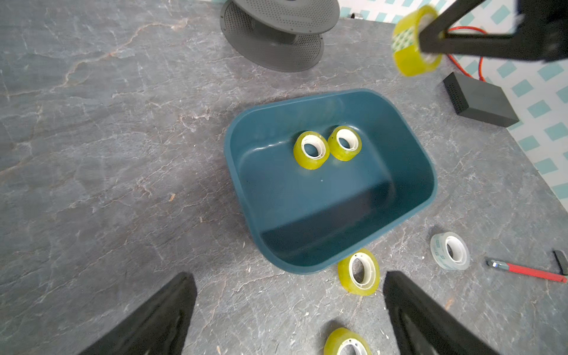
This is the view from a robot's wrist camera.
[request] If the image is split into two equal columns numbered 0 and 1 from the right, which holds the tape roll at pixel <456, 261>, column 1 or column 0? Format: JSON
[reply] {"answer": "column 0"}
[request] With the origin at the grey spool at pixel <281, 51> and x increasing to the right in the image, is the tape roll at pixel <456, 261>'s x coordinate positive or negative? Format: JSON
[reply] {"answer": "positive"}
